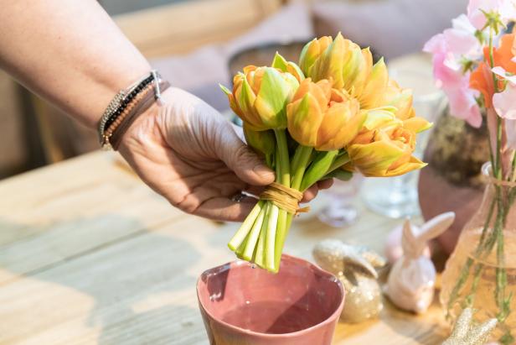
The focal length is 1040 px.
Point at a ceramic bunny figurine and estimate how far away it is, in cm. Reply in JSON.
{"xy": [416, 266], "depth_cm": 96.9}
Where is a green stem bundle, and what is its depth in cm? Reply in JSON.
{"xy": [273, 216], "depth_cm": 81.9}
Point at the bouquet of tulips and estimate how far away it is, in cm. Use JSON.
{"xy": [318, 131], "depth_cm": 77.0}
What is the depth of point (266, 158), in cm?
84.0
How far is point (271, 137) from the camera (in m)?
0.828
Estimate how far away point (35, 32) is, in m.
0.946
